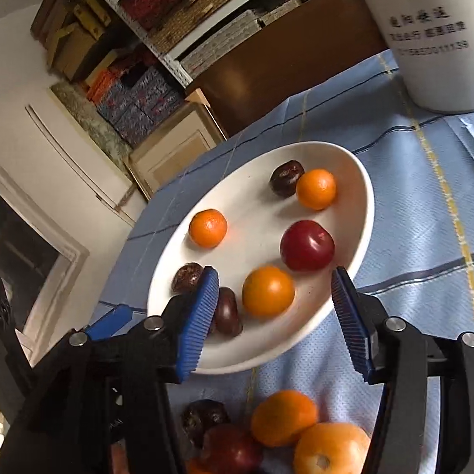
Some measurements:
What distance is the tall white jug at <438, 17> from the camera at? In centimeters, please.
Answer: Close to 16 cm.
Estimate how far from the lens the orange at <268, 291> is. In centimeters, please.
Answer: 18 cm from the camera.
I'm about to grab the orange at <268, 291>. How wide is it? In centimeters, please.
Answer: That'd be about 4 cm.
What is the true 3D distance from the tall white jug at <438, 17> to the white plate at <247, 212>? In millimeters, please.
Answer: They're about 293 mm apart.
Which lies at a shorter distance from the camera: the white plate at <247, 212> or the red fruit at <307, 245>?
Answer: Pretty sure it's the red fruit.
